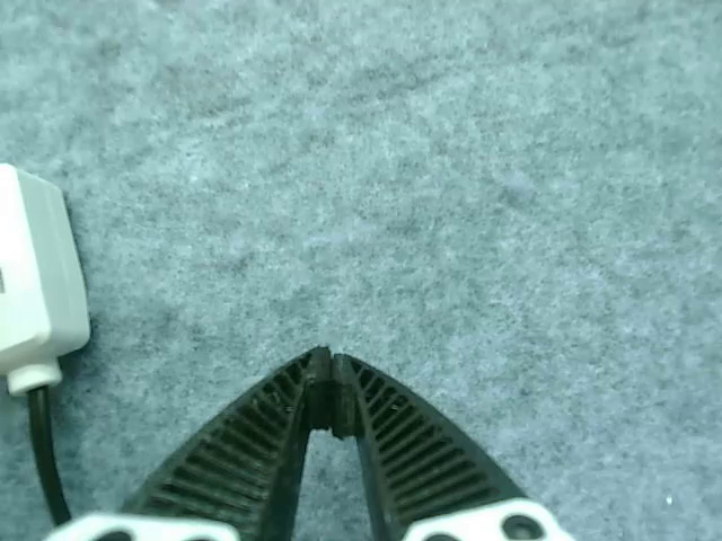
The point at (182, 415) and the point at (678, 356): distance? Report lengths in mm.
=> 142
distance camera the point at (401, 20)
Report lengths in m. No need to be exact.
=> 0.17
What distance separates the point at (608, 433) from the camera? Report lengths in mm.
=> 142
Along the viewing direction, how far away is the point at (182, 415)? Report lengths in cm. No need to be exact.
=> 14
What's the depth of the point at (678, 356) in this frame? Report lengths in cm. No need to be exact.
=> 15
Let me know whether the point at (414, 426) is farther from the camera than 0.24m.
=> nope
